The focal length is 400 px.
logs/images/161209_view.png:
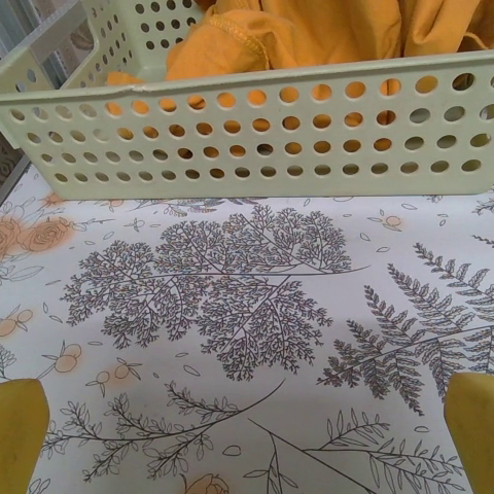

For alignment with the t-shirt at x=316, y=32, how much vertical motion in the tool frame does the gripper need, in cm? 8.5 cm up.
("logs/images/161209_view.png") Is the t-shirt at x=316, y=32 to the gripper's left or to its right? Right.
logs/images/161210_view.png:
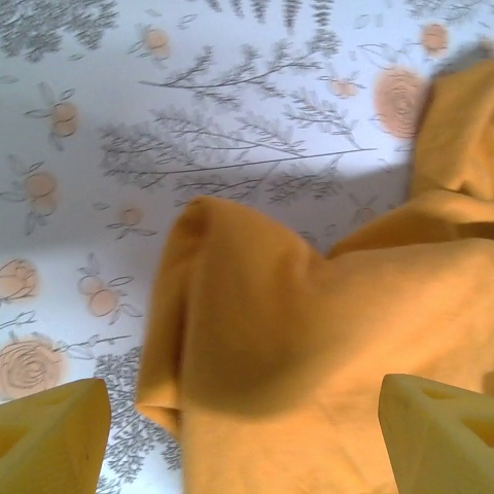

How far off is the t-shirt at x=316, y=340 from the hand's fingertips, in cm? 4.2 cm.
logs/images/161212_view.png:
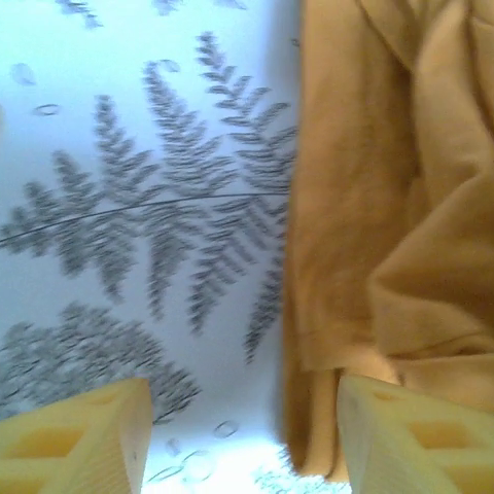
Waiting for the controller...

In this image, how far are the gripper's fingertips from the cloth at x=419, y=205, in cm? 7.0 cm.
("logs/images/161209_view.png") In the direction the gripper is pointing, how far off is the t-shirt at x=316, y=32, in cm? 23.5 cm.
